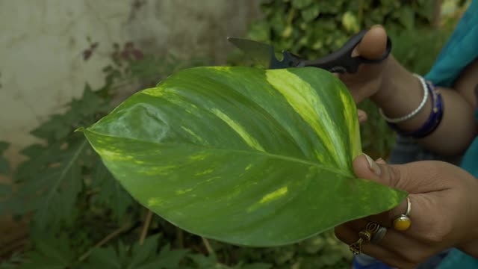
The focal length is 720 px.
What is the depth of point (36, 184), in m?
0.82
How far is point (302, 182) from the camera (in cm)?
37.4
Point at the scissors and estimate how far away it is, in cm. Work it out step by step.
Pixel: (296, 61)
Endpoints: (228, 40), (385, 57)
Span in pixels = √((385 − 228)² + (57 − 40)²) = 158 px
Physical span ≈ 11.6 cm
Depth = focal length × physical span / span in pixels = 720 × 11.6 / 158 = 52.9 cm
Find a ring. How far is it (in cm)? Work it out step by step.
Pixel: (403, 218)
Endpoints: (399, 230), (409, 198)
Span in pixels = √((409 − 399)² + (230 − 198)²) = 34 px
Physical span ≈ 2.0 cm
Depth = focal length × physical span / span in pixels = 720 × 2.0 / 34 = 42.4 cm
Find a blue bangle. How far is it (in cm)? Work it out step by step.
Pixel: (431, 119)
Endpoints: (411, 136), (441, 94)
Span in pixels = √((441 − 411)² + (136 − 94)²) = 52 px
Physical span ≈ 4.6 cm
Depth = focal length × physical span / span in pixels = 720 × 4.6 / 52 = 63.7 cm
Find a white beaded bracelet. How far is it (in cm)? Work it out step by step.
Pixel: (414, 110)
Endpoints: (392, 122), (426, 87)
Span in pixels = √((426 − 392)² + (122 − 87)²) = 49 px
Physical span ≈ 4.4 cm
Depth = focal length × physical span / span in pixels = 720 × 4.4 / 49 = 64.7 cm
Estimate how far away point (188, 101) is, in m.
0.38
